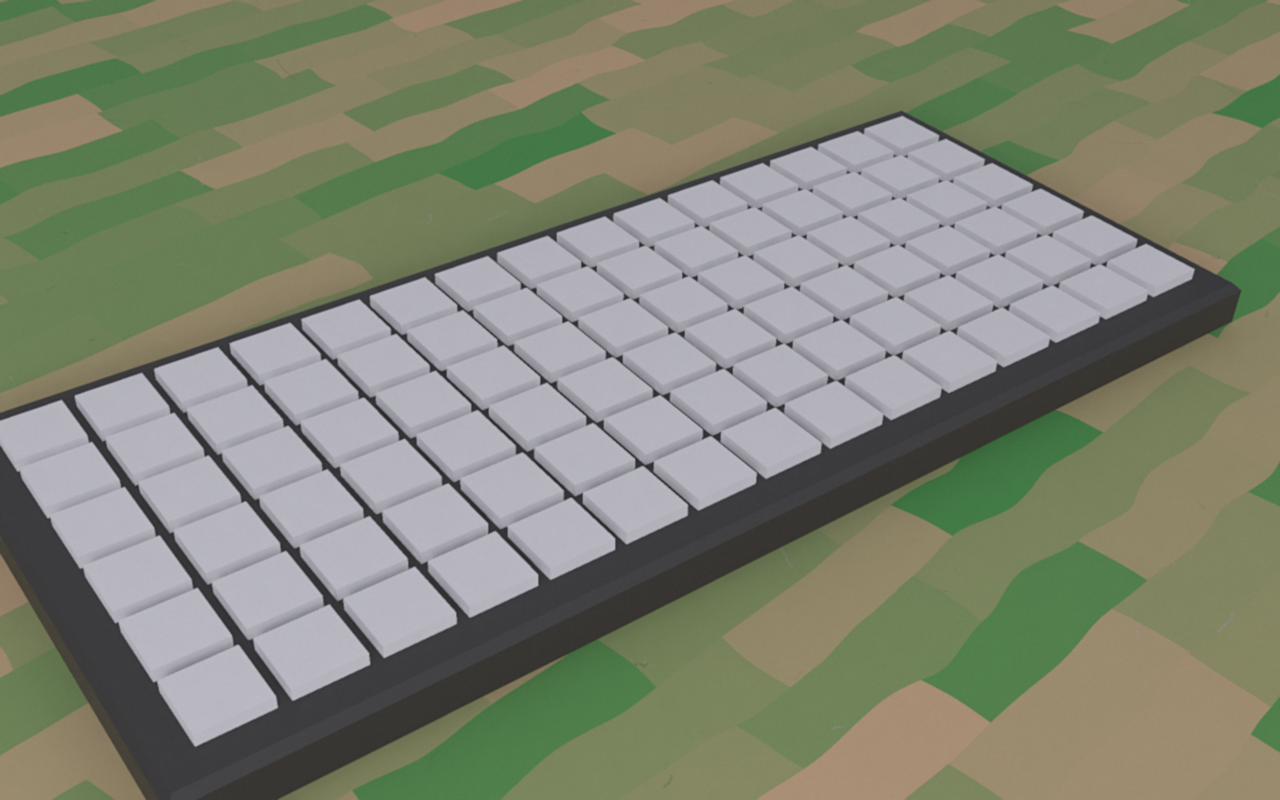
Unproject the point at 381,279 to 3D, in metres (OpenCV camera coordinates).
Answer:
(-0.072, -0.034, 0.429)

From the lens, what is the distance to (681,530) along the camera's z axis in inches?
12.80

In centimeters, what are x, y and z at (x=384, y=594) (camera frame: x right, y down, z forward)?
(-5.0, 3.8, 30.3)

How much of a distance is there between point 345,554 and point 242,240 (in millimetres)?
163

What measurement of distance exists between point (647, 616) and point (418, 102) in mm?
257

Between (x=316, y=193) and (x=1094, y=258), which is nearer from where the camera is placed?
(x=1094, y=258)

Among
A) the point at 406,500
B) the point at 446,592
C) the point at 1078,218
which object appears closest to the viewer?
the point at 446,592

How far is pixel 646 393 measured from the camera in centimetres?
36.1

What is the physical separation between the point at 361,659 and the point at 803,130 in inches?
11.09

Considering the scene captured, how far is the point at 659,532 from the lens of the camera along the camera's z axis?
1.064 feet

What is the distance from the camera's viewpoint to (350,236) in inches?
17.64

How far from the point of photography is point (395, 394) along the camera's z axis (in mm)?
357

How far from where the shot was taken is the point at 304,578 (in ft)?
1.004

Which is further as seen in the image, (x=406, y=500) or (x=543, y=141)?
(x=543, y=141)

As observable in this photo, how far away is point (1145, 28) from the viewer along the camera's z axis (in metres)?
0.588

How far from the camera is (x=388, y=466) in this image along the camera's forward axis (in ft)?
1.100

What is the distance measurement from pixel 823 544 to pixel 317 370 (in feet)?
0.410

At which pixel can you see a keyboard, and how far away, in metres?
[549,442], 0.344 metres
